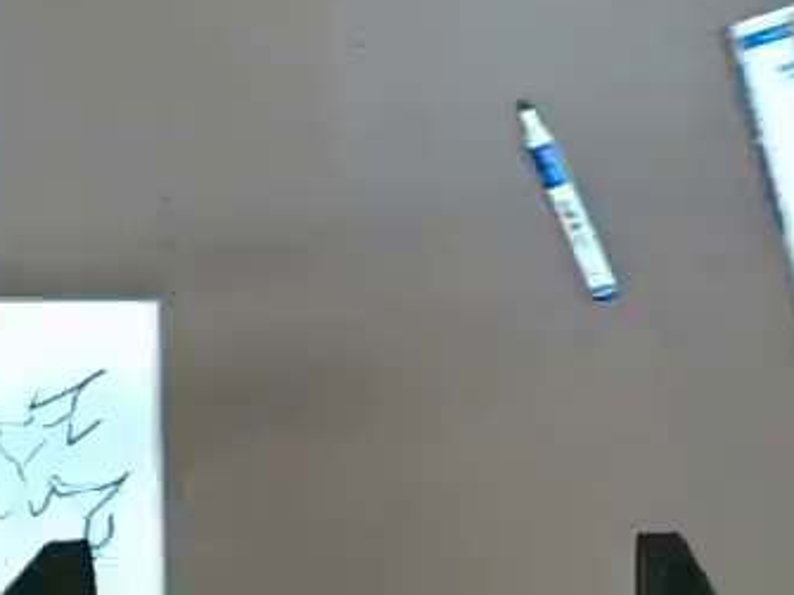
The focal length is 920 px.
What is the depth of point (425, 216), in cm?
58.3
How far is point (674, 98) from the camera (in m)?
0.581
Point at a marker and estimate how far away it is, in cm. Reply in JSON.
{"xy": [541, 143], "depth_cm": 57.3}
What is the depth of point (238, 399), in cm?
59.1
